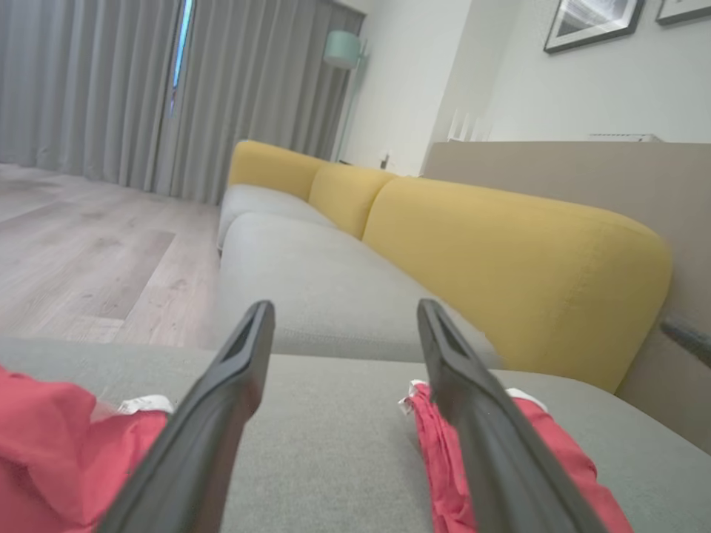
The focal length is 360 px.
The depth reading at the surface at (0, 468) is 149 mm.
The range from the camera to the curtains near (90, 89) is 2840 mm.
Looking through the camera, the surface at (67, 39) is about 2703 mm away.
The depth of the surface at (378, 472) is 274 mm.
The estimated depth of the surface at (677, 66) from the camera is 1115 mm.
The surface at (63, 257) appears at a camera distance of 1379 mm.
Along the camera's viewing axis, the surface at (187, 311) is 1242 mm out.
